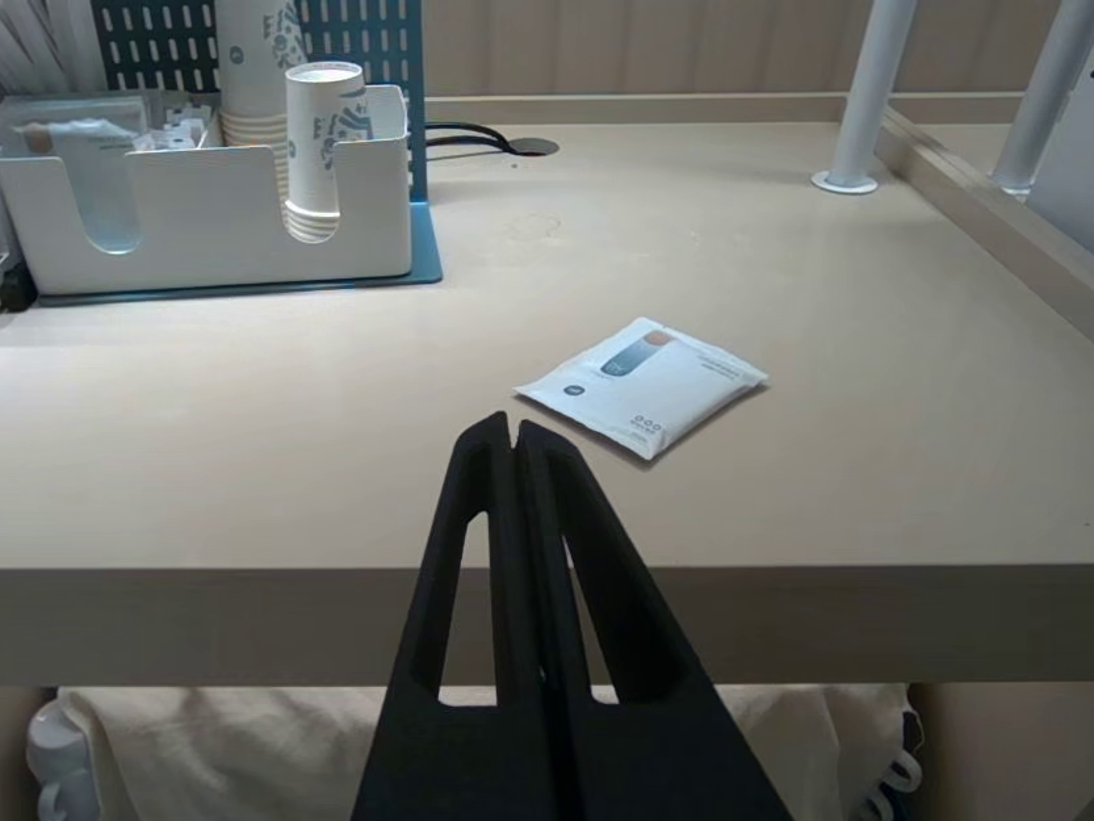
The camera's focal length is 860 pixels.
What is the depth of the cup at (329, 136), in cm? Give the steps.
Actual span ~ 9.8 cm
Edge pixels: (329, 62), (329, 213)
Apparent span = 213 - 62 = 151 px
Depth = focal length * actual span / apparent span = 860 * 9.8 / 151 = 55.8 cm
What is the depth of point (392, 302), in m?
0.613
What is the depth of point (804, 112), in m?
0.915
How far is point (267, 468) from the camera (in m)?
0.466
